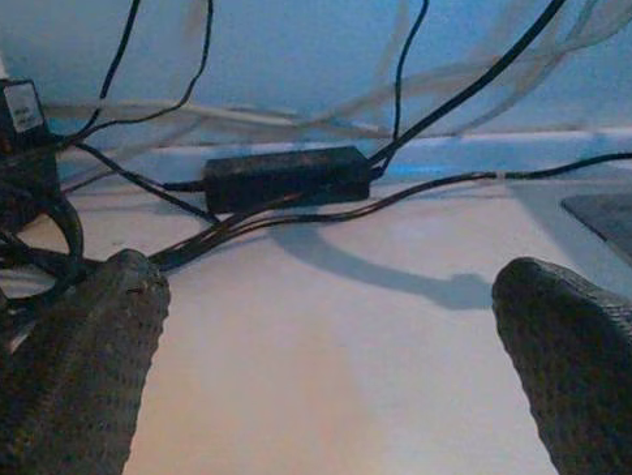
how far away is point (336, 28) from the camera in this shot The distance from the camera to point (336, 28) is 16.6 inches.
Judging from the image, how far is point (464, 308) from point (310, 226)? In the real scene, point (464, 308) and point (310, 226) are separated by 5.6 inches, point to point.
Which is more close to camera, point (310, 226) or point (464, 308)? Comparing point (310, 226) and point (464, 308), the smaller distance from the camera belongs to point (464, 308).
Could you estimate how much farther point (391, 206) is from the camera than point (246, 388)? Subtracting the depth of point (246, 388) from that of point (391, 206) gives 7.5 inches.
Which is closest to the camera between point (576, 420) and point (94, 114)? Point (576, 420) and point (94, 114) differ in depth, and the closer of them is point (576, 420).
